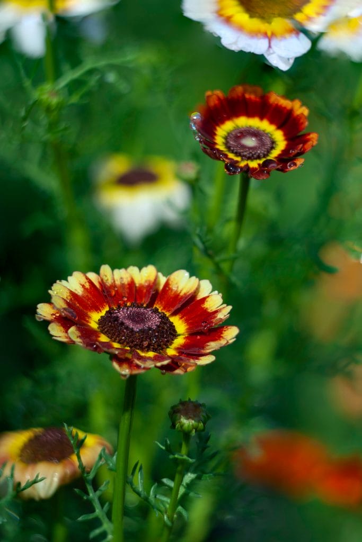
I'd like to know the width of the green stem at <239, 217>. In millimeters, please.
About 3 mm
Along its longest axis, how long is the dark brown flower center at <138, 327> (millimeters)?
About 24 mm
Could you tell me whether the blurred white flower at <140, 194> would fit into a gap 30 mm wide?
No
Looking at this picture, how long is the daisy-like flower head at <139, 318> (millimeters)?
About 61 mm
